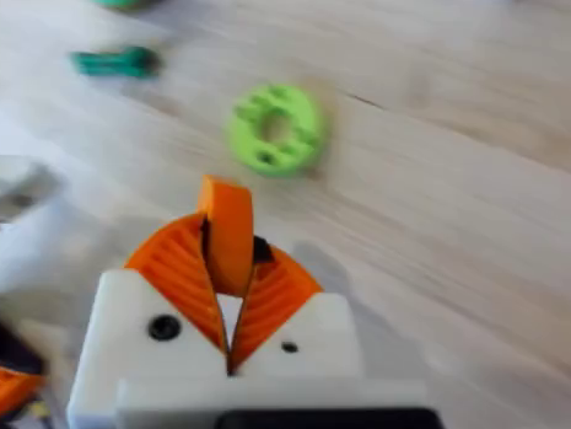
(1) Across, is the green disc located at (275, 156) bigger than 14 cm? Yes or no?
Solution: no
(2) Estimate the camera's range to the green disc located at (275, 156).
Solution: about 41.0 cm
